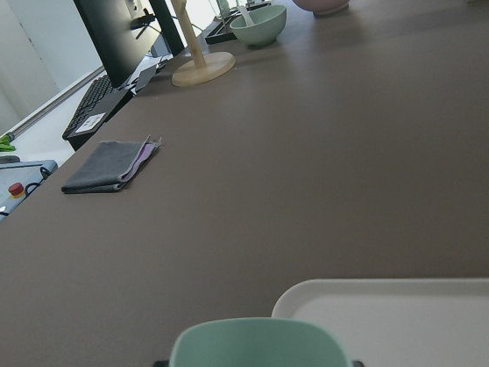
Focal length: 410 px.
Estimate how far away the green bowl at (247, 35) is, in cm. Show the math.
True span: about 12.1 cm
Edges: (236, 37), (286, 15)
Span in pixels = sqrt((286 - 236)^2 + (37 - 15)^2) = 55 px
Distance = focal length * true span / span in pixels = 410 * 12.1 / 55 = 90.2 cm
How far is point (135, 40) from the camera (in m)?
1.062
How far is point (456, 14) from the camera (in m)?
0.735
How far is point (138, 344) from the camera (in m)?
0.360
